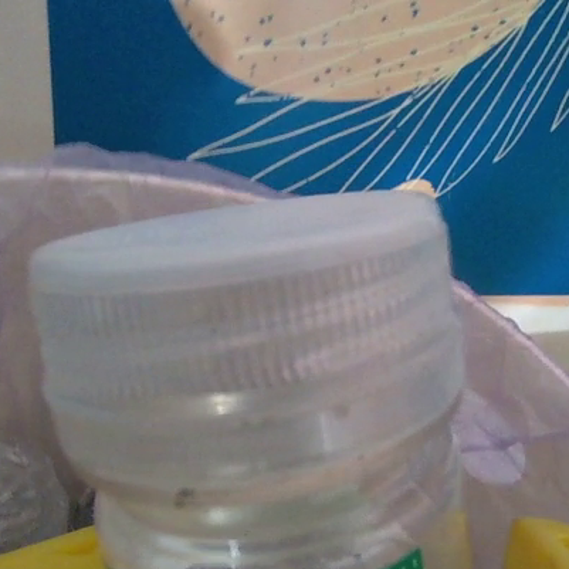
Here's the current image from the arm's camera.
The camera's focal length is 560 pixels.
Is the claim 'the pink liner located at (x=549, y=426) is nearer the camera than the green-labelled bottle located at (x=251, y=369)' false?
Yes
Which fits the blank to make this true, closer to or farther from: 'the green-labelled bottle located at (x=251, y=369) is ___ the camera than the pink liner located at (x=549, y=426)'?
Closer to
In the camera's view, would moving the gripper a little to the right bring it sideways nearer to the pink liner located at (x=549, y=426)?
Yes
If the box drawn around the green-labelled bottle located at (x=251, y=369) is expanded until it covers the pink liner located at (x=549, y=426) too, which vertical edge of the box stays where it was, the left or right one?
Left
